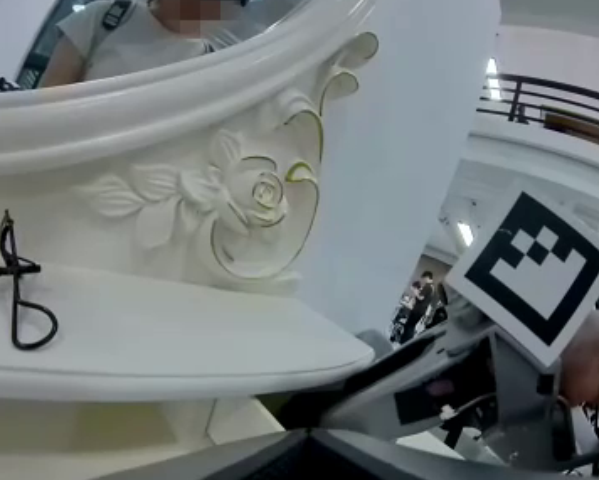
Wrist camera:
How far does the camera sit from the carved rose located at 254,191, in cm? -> Maybe 21.7 cm.
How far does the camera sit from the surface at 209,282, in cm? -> Maybe 23.3 cm.
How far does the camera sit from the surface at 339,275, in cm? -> Maybe 43.3 cm.
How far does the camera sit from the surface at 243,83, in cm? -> Maybe 19.2 cm.
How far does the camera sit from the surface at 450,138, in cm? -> Maybe 59.5 cm.
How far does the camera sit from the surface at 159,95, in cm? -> Maybe 15.6 cm.
